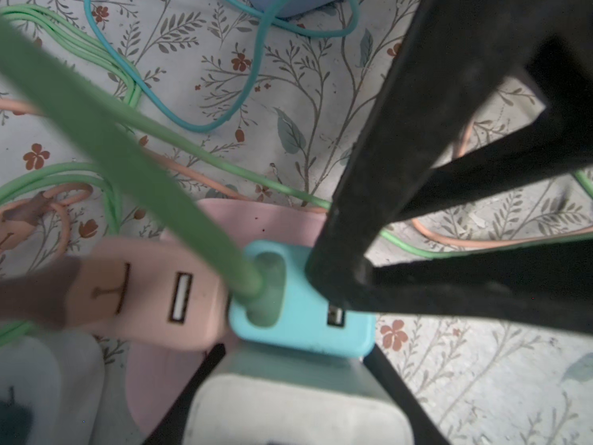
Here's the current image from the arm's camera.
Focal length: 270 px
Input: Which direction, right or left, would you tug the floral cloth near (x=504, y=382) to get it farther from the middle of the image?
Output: Right
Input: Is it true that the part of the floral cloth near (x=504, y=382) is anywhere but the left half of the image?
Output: Yes
